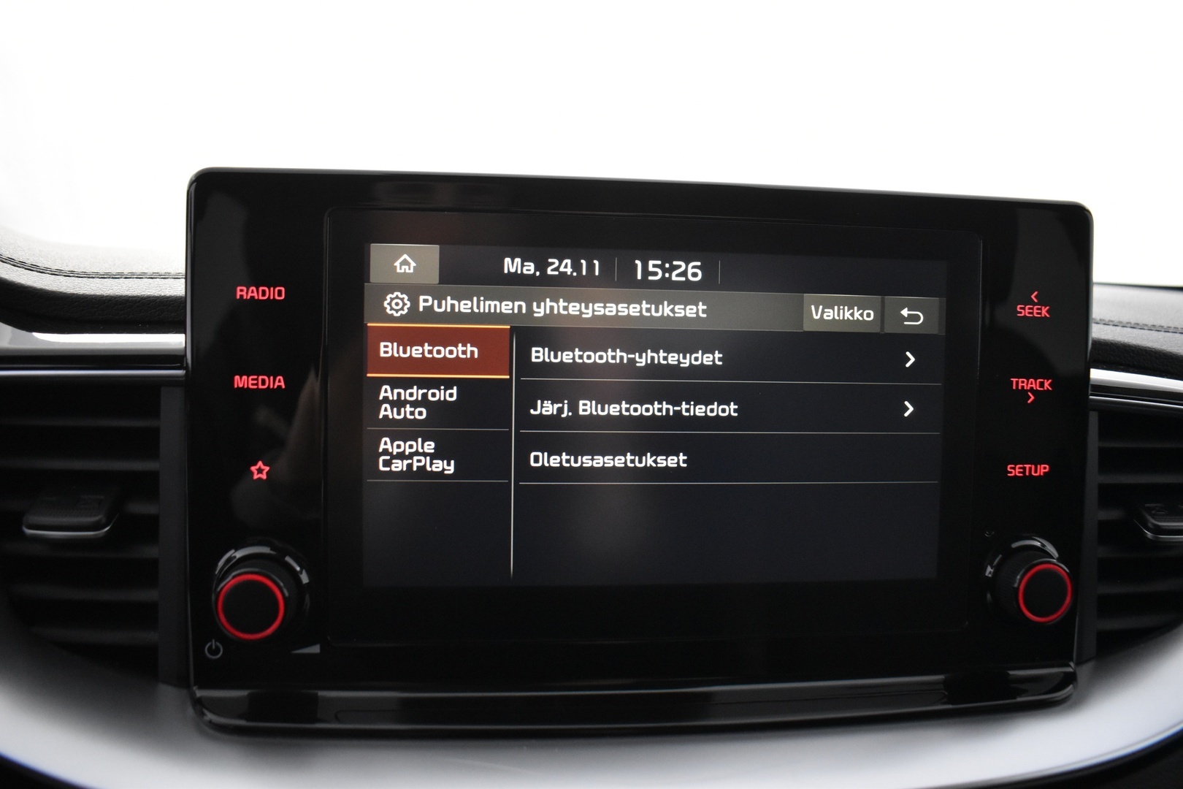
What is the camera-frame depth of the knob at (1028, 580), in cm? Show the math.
Edge pixels: (994, 585), (1072, 585)
Real size across the line of sight ≈ 2.4 cm
Apparent size = 1072 - 994 = 78 px
Focal length ≈ 890 px
Depth = focal length * real size / apparent size = 890 * 2.4 / 78 = 27.4 cm
